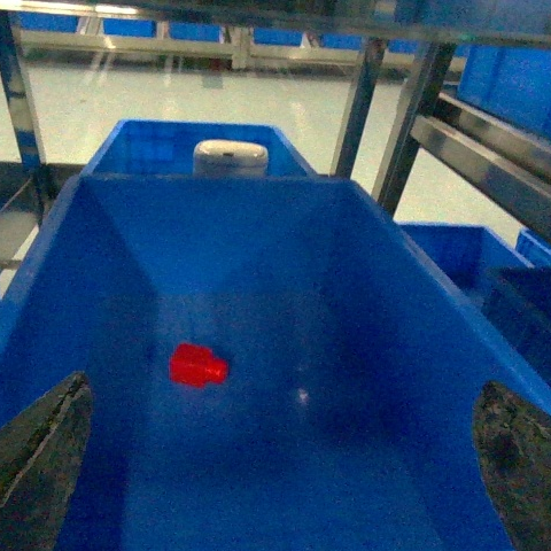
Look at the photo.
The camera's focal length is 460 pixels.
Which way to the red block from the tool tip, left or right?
left
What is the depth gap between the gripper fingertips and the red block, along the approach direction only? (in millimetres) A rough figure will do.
around 304 mm
